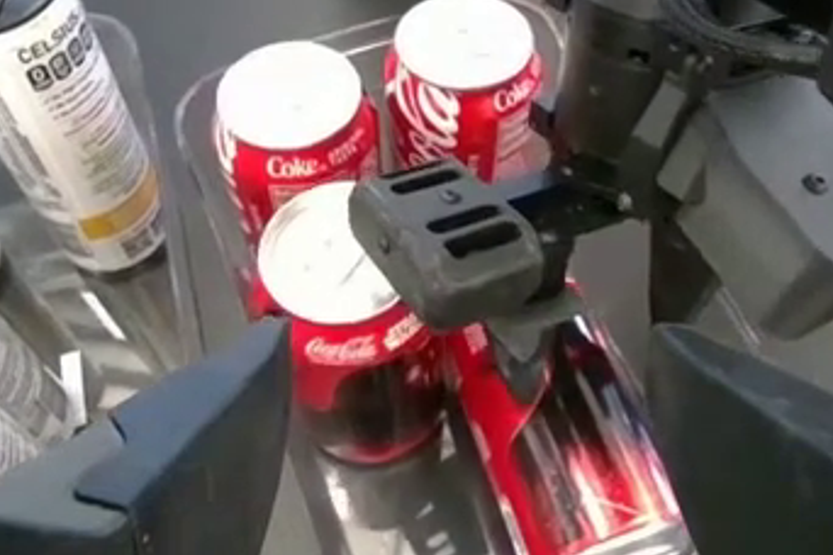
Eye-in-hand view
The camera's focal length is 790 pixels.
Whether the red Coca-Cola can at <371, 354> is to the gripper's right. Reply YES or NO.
NO
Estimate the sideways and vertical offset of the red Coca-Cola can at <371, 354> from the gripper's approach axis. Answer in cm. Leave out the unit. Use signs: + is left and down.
[1.9, 6.4]
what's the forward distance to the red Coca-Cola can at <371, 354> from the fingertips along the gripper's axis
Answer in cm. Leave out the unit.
11.8
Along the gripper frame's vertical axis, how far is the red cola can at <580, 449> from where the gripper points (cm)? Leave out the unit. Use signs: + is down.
10.1
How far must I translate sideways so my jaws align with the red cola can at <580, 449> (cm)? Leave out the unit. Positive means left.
-4.9
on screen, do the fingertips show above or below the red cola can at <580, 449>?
above
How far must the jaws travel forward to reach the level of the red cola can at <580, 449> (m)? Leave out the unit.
0.121
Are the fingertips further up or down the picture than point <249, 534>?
up
